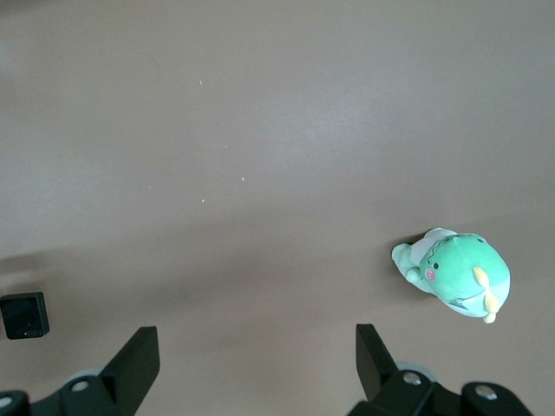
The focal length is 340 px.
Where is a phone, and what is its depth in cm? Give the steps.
Location: (23, 316)
Edges: (20, 293), (28, 338)
Size in pixels = sqrt((28 - 20)^2 + (338 - 293)^2) = 46 px
Actual size ≈ 8.7 cm
Depth = focal length * actual size / size in pixels = 340 * 8.7 / 46 = 64.3 cm
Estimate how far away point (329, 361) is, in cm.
63.5
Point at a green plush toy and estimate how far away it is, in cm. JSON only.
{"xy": [457, 273], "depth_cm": 42.5}
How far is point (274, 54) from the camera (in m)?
0.56
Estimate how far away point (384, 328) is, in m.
0.62
